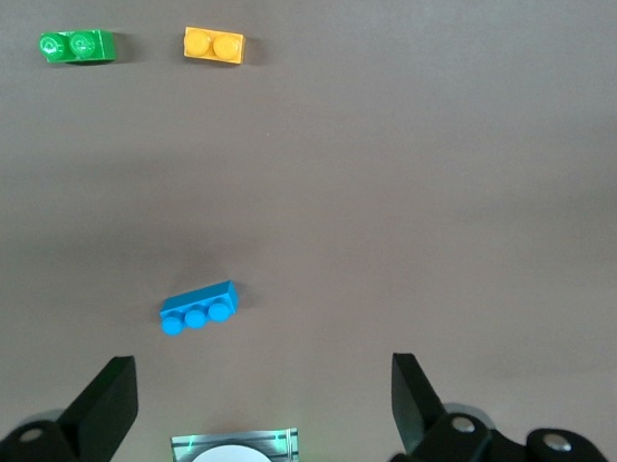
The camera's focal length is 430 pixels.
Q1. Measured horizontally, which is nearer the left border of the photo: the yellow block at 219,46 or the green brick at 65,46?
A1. the green brick

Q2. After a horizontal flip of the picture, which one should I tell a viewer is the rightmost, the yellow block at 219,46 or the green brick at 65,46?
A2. the green brick

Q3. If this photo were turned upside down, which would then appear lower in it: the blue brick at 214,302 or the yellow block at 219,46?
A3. the yellow block

